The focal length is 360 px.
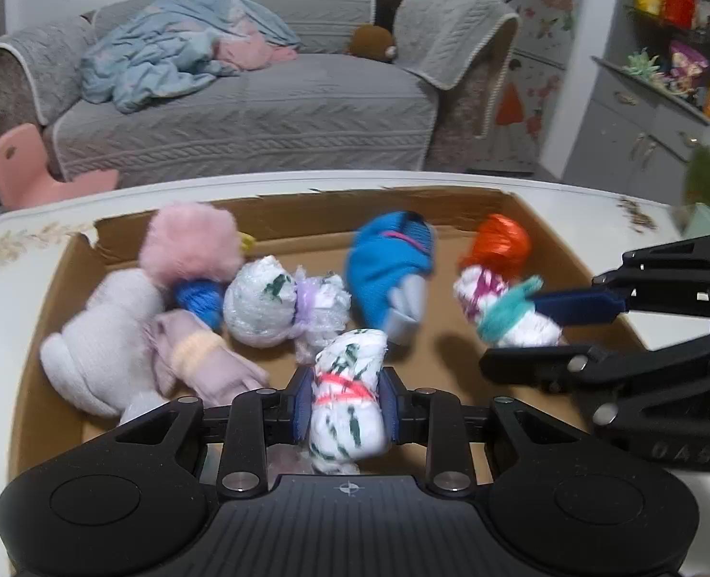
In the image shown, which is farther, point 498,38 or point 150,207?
point 498,38

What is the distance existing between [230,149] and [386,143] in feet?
1.488

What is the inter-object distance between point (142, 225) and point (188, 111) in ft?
2.588

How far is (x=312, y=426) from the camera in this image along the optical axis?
0.126 meters

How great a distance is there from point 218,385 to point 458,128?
115.3 centimetres

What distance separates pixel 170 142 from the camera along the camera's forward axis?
0.826 metres

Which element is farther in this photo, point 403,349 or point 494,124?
point 494,124

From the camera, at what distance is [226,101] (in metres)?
0.826

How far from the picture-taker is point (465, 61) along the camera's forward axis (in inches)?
33.51

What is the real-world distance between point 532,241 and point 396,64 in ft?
3.936

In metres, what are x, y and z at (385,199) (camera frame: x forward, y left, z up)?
(0.249, -0.021, 0.063)

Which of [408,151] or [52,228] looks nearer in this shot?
[52,228]

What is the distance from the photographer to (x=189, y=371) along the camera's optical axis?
0.488 feet

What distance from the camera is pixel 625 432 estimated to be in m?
0.073

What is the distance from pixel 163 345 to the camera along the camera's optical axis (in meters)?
0.156

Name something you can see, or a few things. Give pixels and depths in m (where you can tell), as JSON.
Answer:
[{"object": "red band", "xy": [345, 388]}, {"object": "grey sofa", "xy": [254, 112], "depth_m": 0.850}, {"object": "shallow cardboard box", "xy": [398, 203]}, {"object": "purple band", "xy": [305, 304]}]

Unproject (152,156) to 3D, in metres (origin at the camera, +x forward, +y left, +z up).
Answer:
(0.835, 0.560, 0.370)

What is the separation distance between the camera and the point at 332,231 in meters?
0.252
